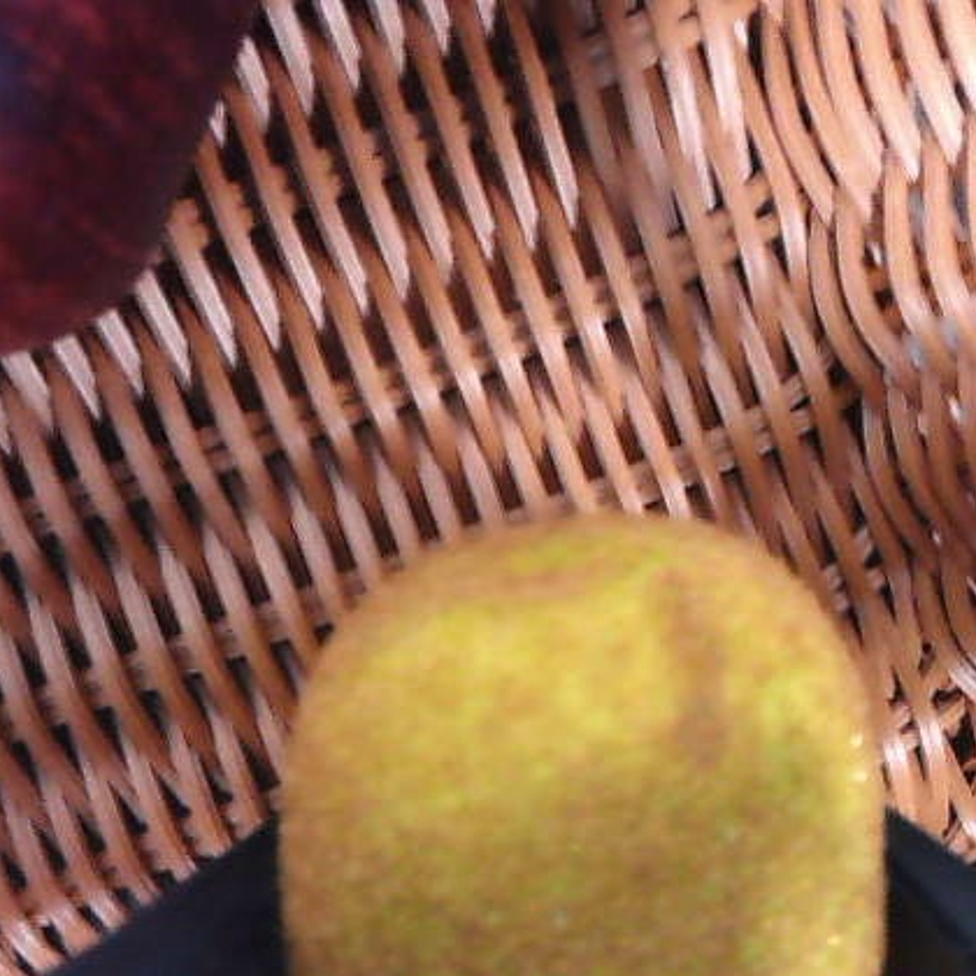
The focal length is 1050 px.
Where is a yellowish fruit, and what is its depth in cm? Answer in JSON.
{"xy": [579, 816], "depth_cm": 7.8}
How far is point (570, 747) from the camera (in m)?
0.079
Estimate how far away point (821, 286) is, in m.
0.122
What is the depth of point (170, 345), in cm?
12.0
